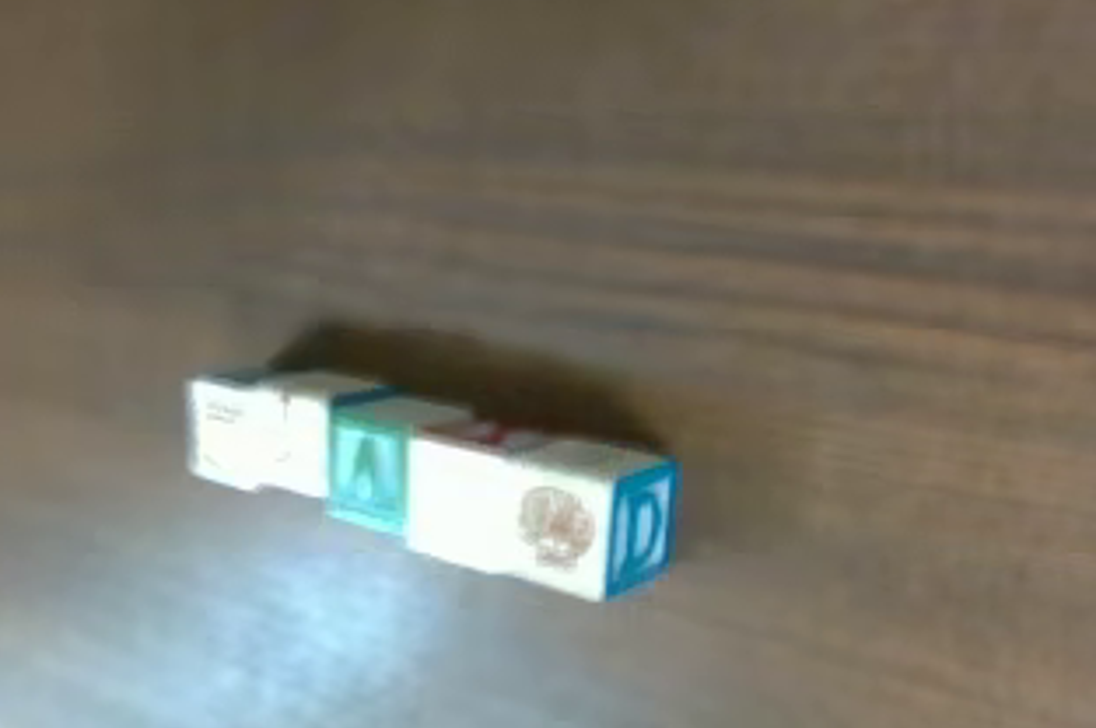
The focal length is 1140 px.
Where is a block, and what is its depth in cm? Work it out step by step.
Location: (597, 491)
Endpoints: (508, 507), (674, 534)
Size in pixels = √((674 − 508)² + (534 − 507)²) = 168 px
Actual size ≈ 4.1 cm
Depth = focal length × actual size ÷ size in pixels = 1140 × 4.1 ÷ 168 = 27.8 cm
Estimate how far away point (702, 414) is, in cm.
27.0
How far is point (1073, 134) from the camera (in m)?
0.21
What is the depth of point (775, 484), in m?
0.26
